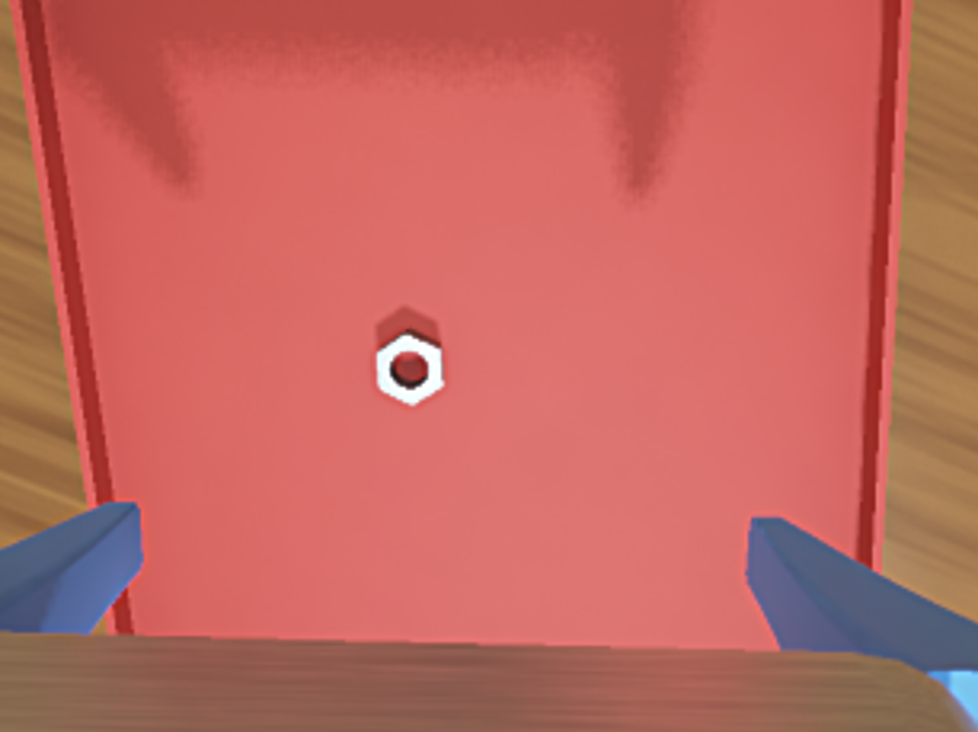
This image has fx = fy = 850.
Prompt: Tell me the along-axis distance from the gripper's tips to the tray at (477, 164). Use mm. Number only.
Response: 82

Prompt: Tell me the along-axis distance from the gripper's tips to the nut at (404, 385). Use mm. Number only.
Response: 77

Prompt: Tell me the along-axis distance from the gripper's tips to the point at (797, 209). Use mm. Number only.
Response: 82

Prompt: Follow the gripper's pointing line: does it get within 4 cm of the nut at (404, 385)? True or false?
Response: True

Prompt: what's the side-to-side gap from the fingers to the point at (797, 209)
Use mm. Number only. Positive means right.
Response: 84

